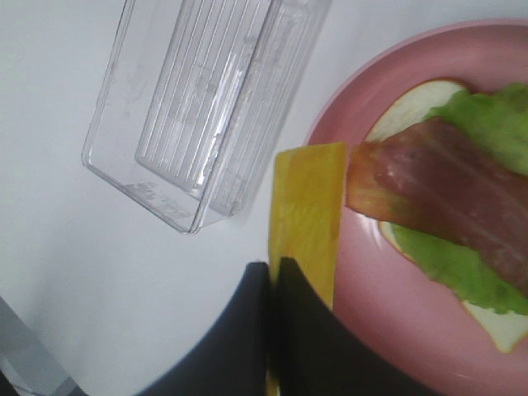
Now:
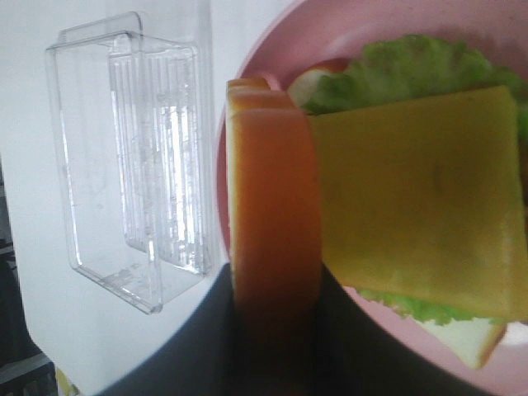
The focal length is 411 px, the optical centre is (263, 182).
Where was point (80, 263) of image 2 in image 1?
[90, 163]
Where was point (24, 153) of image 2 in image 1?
[19, 24]
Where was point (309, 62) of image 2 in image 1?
[441, 73]
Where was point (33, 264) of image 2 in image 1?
out of view
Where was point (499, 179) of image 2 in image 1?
out of view
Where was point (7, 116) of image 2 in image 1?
out of view
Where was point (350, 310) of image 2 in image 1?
on the gripper
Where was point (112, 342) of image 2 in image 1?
[68, 250]
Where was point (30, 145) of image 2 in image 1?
[32, 18]
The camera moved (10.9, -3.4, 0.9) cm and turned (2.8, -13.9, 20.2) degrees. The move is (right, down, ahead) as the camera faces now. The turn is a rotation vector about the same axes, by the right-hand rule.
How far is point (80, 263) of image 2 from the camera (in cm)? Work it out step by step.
Match in image 1: (90, 163)
Lens distortion: small
Corrected for the turn = (90, 163) rotated by (-2.8, 13.9, -20.2) degrees = (203, 224)
Parallax in x = 203 - 80 = 123 px
Pixels from centre = 203 - 263 = -60 px
Depth = (focal length · move right - pixels from centre · move ahead) / parallax = (411 · 10.9 - (-60) · 0.9) / 123 = (4479.9 - (-54)) / 123 = 4533.9 / 123 = 36.9 cm
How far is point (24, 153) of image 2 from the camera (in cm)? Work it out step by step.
Match in image 1: (19, 24)
Lens distortion: small
Corrected for the turn = (19, 24) rotated by (-2.8, 13.9, -20.2) degrees = (109, 128)
Parallax in x = 109 - 24 = 85 px
Pixels from centre = 109 - 263 = -154 px
Depth = (focal length · move right - pixels from centre · move ahead) / parallax = (411 · 10.9 - (-154) · 0.9) / 85 = (4479.9 - (-138.6)) / 85 = 4618.5 / 85 = 54.3 cm
